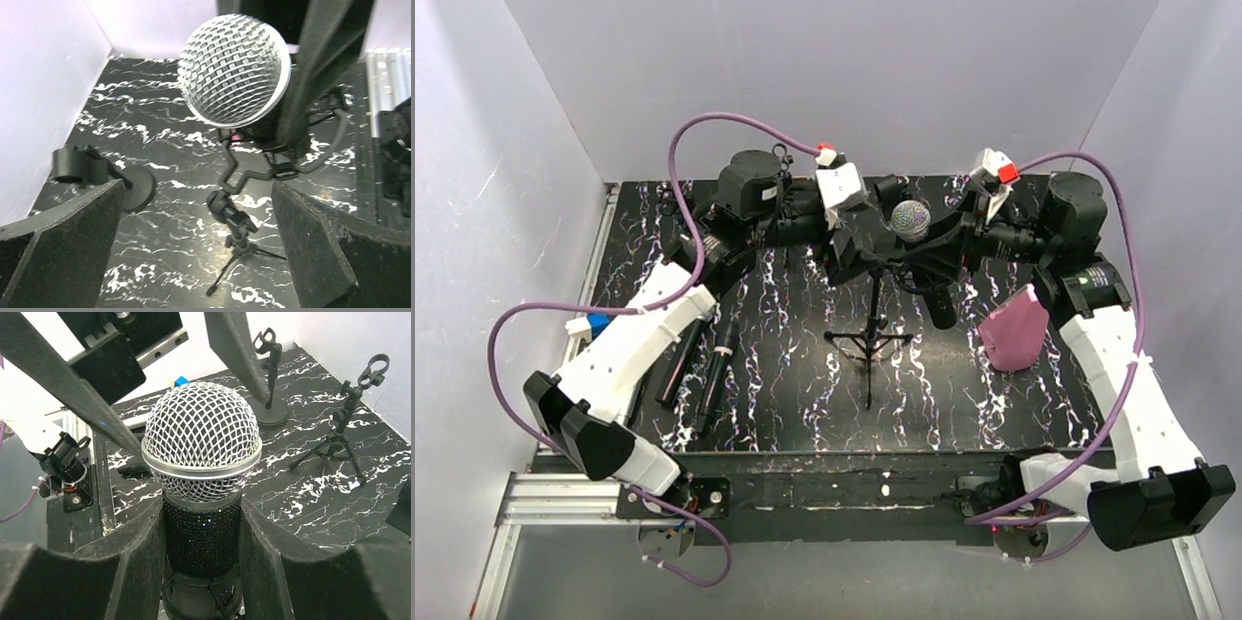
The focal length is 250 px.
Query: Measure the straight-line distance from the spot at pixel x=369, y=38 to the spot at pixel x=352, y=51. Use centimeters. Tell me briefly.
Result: About 59.3cm, straight-line.
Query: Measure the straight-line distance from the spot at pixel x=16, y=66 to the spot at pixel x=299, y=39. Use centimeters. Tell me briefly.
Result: About 60.8cm, straight-line.
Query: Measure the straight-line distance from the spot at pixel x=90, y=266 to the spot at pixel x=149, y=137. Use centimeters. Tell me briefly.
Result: About 54.4cm, straight-line.
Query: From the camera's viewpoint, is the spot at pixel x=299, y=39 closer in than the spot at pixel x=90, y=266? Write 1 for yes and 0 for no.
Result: 0
